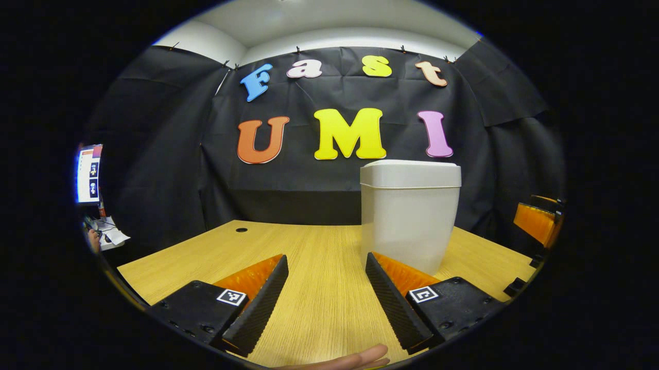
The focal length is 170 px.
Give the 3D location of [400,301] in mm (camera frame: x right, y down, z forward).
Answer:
(42, 72, 66)

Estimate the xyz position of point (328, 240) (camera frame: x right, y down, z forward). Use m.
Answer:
(0.007, 0.188, 0.518)

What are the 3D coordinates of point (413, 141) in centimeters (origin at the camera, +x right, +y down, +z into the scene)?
(41.3, -26.6, 67.2)

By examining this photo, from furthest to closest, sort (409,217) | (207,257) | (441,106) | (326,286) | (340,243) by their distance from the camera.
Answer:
(441,106), (340,243), (207,257), (326,286), (409,217)

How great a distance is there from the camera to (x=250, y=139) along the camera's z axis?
745 mm

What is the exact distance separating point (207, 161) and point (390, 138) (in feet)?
3.144

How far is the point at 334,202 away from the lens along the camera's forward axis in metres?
0.704

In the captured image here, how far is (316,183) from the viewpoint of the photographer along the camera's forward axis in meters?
0.712

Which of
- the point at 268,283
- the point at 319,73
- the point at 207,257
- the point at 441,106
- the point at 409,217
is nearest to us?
the point at 268,283

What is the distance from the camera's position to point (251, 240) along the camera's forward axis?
1.605 ft

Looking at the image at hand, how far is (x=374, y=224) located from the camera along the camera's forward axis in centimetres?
26.5

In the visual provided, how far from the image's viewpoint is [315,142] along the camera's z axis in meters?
0.726

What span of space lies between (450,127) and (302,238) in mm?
928

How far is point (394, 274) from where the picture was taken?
105 millimetres

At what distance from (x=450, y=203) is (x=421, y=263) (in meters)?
0.139

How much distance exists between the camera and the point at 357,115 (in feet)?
2.313

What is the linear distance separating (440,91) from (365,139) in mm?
633

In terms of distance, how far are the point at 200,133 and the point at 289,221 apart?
76.2 cm

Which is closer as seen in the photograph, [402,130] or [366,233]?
[366,233]

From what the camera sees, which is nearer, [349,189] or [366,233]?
[366,233]

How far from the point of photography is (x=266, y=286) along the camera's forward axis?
0.286ft

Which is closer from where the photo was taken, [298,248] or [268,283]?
[268,283]

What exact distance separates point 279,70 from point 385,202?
1084 mm
